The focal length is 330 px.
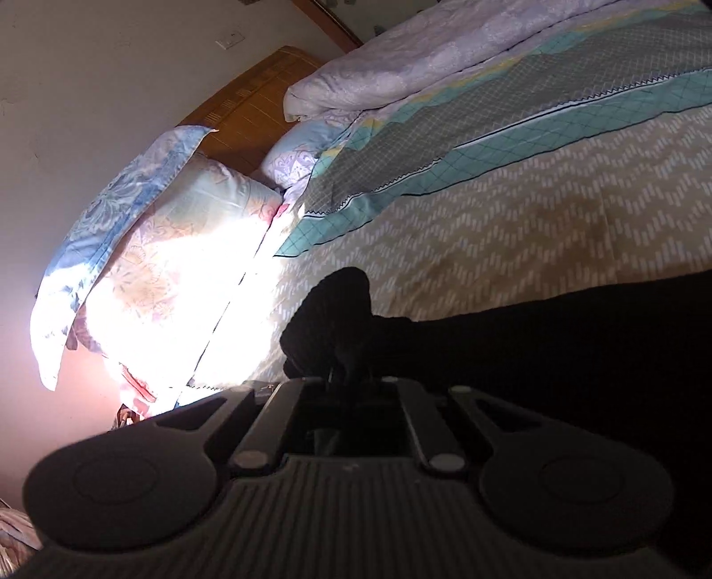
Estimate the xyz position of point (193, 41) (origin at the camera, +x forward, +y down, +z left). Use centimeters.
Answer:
(113.5, -119.5, 75.8)

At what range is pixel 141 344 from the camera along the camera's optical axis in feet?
2.235

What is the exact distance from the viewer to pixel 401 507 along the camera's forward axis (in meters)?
0.046

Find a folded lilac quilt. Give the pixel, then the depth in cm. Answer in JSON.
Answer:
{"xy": [445, 58], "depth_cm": 68.4}

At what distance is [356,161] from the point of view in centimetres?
65.8

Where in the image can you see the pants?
(556,330)

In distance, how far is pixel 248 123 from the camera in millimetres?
1203

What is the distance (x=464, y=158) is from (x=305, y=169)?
58.6 cm

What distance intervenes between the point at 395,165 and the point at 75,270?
76.3 centimetres

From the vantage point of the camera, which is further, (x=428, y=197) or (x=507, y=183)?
(x=428, y=197)

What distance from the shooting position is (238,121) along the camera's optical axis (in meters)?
1.177

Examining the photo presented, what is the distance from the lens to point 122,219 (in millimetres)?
631

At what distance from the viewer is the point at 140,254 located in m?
0.682

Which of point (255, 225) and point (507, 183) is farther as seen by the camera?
point (255, 225)

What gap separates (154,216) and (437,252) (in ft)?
2.259

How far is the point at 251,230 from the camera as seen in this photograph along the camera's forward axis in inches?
33.28

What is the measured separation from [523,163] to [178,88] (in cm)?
142.1

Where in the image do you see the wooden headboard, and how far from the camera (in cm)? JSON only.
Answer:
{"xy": [254, 107], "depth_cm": 122.8}

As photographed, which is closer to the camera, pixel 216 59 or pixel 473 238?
pixel 473 238

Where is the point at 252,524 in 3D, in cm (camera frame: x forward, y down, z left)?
(4.1, 3.7, 1.5)
